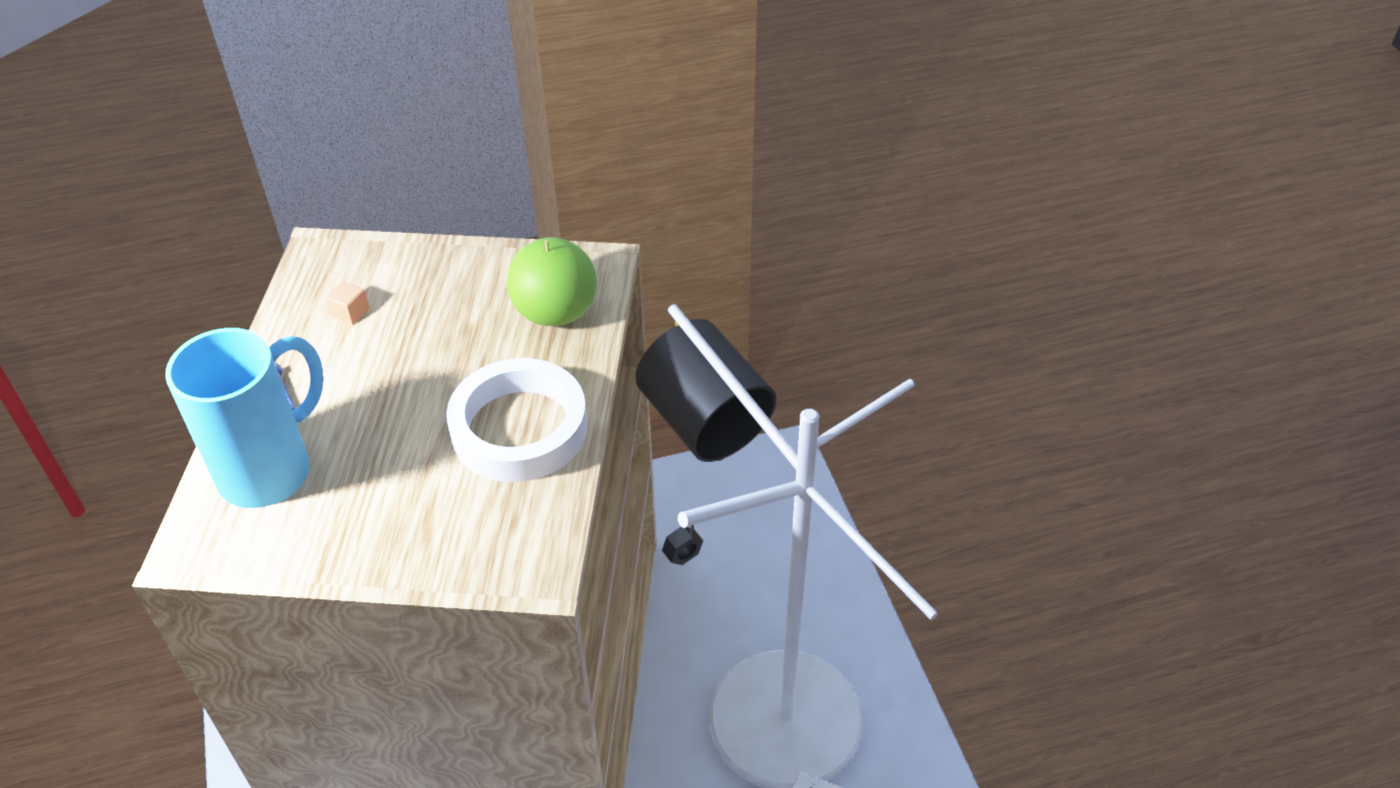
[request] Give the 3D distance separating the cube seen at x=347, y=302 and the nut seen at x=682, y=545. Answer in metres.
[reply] 0.34 m.
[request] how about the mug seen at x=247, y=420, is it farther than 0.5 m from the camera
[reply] Yes.
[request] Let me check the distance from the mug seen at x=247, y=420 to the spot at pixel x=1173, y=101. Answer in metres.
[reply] 3.04 m.
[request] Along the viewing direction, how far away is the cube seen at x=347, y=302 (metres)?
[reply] 1.04 m.
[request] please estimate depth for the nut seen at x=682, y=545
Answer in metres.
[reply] 0.96 m.
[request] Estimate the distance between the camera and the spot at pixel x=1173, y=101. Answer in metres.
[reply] 3.37 m.
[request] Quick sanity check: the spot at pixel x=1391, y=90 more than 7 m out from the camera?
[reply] No.
